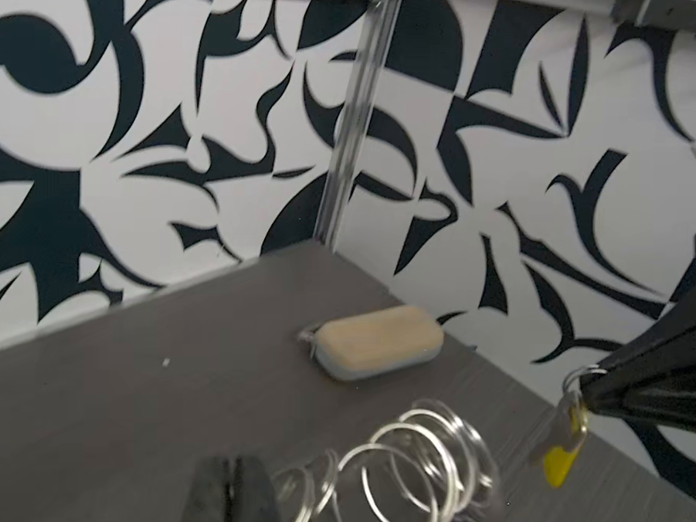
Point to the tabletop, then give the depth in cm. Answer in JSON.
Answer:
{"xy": [28, 474], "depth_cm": 43.5}

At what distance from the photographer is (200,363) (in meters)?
0.616

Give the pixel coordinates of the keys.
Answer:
(560,459)

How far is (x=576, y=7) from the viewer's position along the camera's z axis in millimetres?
674

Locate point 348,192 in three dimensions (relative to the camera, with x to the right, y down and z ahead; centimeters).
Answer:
(-0.4, -11.9, 96.2)

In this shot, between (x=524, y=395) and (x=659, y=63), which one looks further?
(x=524, y=395)

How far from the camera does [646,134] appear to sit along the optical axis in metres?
0.689

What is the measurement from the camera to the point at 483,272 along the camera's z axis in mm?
851

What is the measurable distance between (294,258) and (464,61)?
0.383 meters

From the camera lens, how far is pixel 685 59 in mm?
649

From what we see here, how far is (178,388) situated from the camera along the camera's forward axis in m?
0.573

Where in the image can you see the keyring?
(405, 474)

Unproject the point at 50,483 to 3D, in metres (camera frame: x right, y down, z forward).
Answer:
(-0.263, 0.186, 0.436)

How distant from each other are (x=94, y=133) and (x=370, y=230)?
1.737 feet

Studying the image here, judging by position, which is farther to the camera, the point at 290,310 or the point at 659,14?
the point at 290,310

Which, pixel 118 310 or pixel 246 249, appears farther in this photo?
pixel 246 249

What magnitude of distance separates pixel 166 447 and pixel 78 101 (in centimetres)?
35.5

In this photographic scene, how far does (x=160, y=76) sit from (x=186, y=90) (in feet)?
0.145

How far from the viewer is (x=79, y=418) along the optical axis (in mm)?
497

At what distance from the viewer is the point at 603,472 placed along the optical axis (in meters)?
0.683
